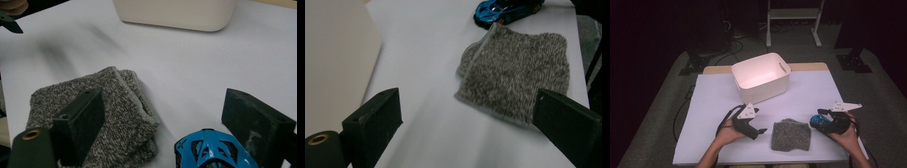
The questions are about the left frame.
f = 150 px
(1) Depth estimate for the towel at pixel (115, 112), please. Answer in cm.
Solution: About 17.7 cm from the camera.
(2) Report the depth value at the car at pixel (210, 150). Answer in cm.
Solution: I'd estimate 13.0 cm.
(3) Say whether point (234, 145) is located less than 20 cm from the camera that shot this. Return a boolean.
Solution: True
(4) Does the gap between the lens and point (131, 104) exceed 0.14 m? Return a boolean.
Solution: True
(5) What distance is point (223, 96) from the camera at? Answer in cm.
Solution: Depth: 18.9 cm.
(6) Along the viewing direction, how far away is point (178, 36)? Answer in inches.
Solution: Looks like 11.4 in.
